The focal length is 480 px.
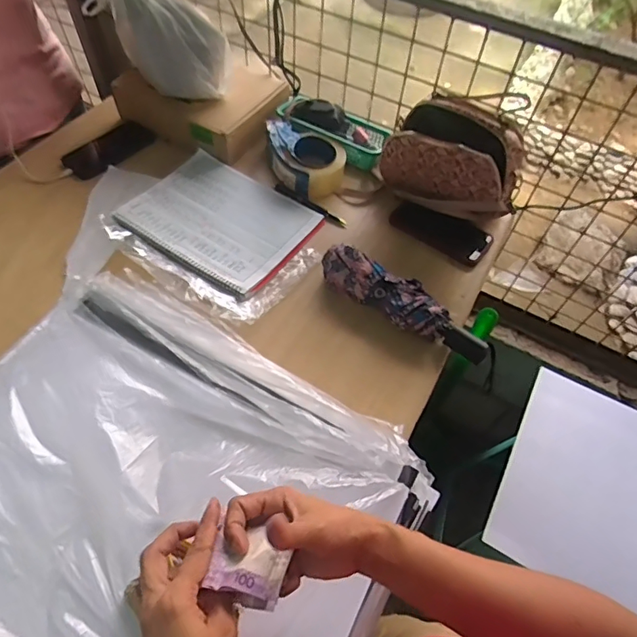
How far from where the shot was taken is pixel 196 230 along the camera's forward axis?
2.660 ft

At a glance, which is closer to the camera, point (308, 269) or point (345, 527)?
point (345, 527)

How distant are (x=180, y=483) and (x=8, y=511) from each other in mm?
173

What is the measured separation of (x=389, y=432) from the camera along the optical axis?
1.831 ft

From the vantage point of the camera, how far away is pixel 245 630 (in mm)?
453

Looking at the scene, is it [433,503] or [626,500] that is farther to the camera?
[626,500]

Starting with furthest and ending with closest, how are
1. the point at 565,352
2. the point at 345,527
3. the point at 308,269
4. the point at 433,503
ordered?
the point at 565,352, the point at 308,269, the point at 433,503, the point at 345,527

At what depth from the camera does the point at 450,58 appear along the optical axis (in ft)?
2.629

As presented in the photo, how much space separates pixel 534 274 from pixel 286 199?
0.567 m

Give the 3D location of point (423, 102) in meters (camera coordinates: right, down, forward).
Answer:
(0.176, -0.361, 0.807)

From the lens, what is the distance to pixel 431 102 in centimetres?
79.6

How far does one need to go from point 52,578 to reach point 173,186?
0.641 meters

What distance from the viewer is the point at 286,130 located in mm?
917

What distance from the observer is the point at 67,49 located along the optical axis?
117.3cm

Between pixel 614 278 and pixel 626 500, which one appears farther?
pixel 614 278

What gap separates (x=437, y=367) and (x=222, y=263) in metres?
0.368

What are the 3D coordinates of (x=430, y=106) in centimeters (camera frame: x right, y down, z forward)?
(18.6, -35.2, 80.3)

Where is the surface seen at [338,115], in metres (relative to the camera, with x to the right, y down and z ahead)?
(0.039, -0.393, 0.935)

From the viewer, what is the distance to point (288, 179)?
34.81 inches

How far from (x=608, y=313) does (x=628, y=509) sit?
1.636 meters

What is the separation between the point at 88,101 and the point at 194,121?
575 millimetres

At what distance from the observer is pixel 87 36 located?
106.1 cm

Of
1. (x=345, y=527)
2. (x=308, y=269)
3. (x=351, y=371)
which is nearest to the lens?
(x=345, y=527)
